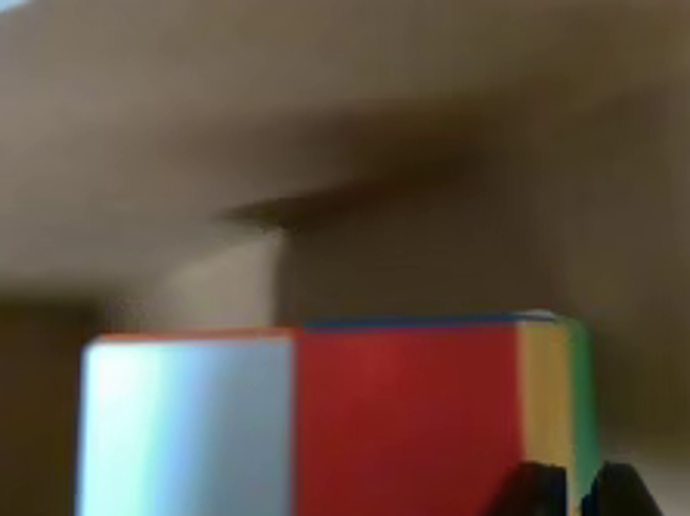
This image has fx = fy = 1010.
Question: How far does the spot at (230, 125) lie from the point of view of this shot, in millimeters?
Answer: Close to 113 millimeters.

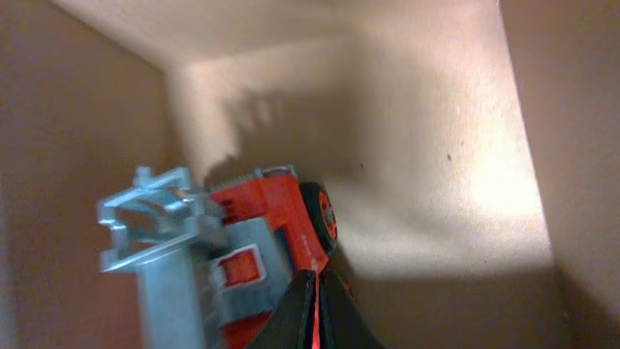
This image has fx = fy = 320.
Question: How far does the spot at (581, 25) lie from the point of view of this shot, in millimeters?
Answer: Close to 106 millimeters.

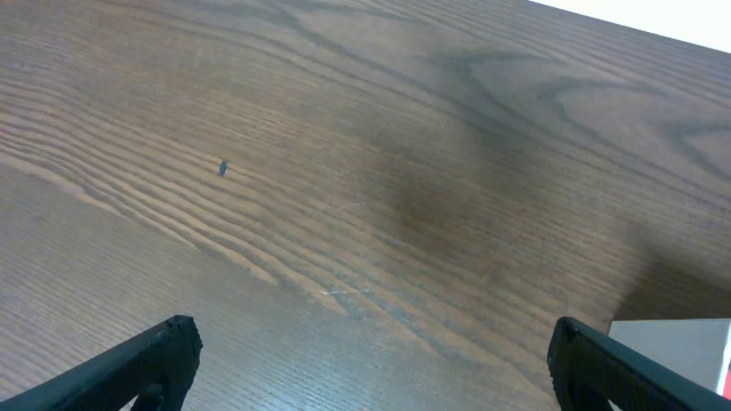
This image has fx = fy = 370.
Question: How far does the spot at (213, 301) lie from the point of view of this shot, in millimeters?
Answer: Close to 296 millimeters.

